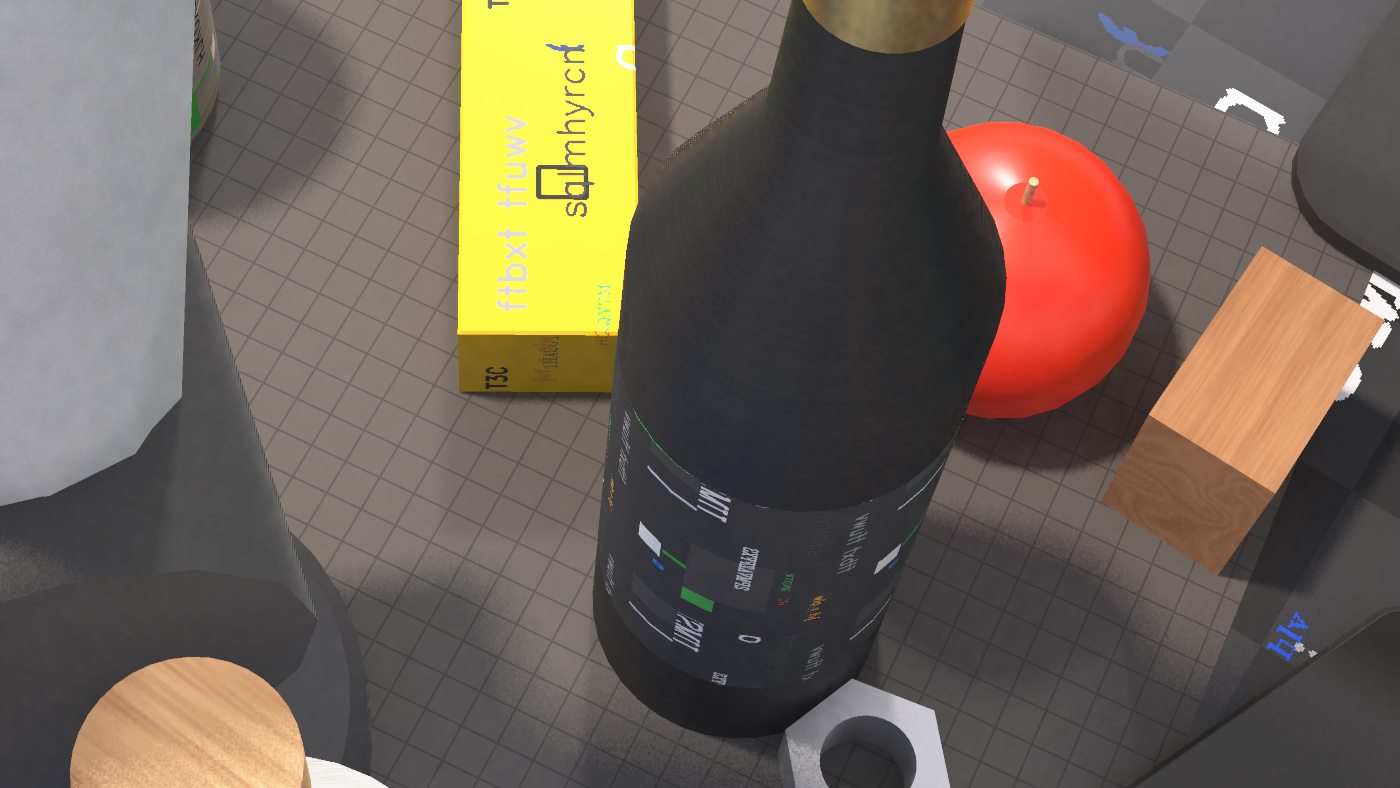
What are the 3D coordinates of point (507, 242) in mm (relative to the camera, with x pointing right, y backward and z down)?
(-51, -664, -40)

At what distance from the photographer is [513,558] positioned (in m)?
0.664

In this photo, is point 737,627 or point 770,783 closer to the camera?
point 737,627

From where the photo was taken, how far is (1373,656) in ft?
2.169

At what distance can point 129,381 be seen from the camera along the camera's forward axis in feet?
1.300

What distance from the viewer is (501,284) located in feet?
2.161

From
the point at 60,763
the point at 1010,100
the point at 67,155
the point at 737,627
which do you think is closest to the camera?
the point at 67,155

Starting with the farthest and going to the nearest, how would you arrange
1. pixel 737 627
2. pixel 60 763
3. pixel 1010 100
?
1. pixel 1010 100
2. pixel 737 627
3. pixel 60 763

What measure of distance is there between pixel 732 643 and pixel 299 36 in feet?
0.824

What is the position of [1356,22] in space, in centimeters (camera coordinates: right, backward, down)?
(20.0, -76.0, -11.3)

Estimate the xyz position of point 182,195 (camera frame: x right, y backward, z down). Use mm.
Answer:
(-78, -376, -30)

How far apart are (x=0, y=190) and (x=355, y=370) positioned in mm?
359

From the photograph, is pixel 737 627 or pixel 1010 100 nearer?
pixel 737 627

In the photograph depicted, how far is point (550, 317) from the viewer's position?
0.655 meters

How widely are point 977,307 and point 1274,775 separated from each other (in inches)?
8.70

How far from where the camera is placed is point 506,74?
68.7 cm

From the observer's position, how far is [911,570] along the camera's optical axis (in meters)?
0.671

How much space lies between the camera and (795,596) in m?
0.556

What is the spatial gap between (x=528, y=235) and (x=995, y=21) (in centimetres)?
17.3

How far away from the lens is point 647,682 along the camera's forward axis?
2.079 ft

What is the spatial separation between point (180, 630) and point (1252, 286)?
327 mm

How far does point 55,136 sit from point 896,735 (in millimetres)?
360
